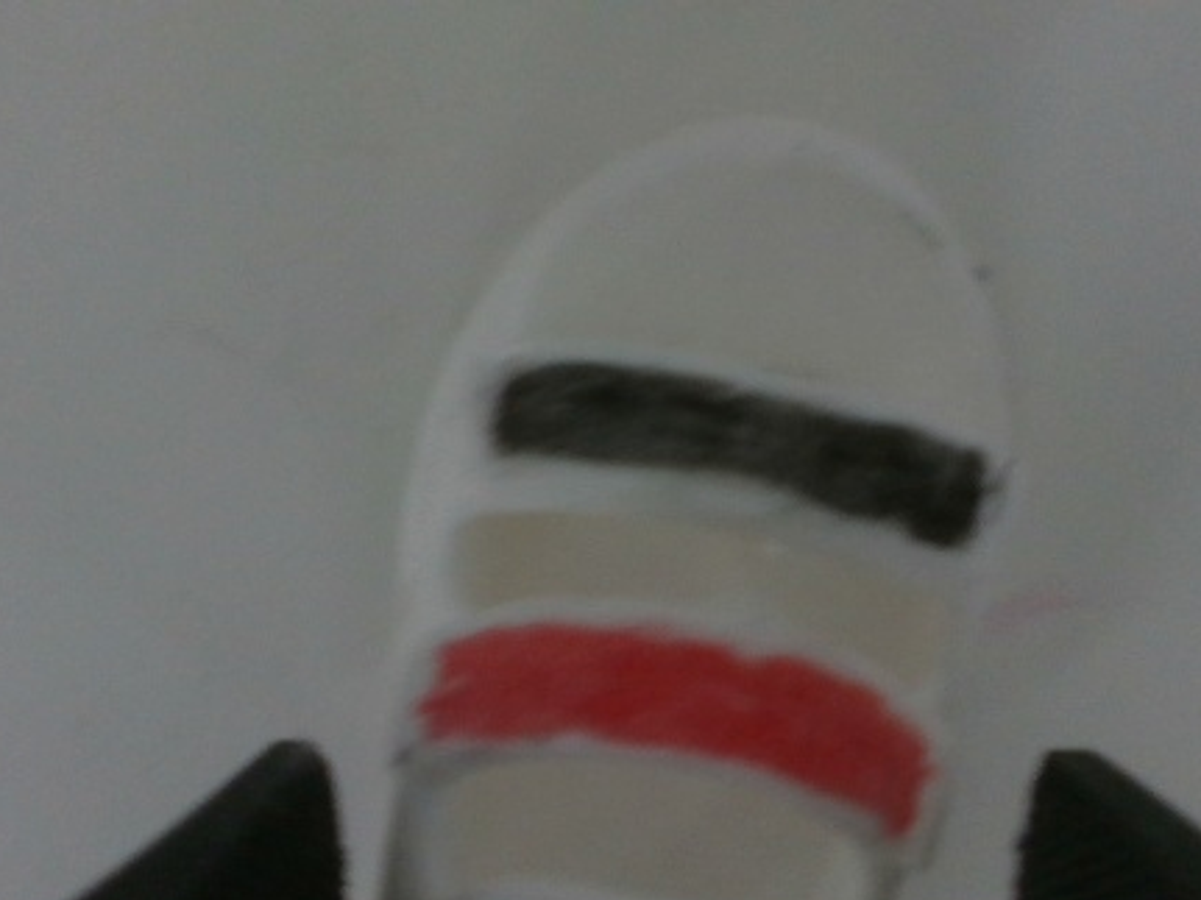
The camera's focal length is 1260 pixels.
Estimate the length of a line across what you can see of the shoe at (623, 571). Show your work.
Actual span: about 6.6 cm
Edges: (402, 542), (963, 616)
Span in pixels = sqrt((963 - 402)^2 + (616 - 542)^2) = 566 px
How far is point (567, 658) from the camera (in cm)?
10.8
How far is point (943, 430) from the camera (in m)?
0.117
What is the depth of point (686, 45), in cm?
14.2
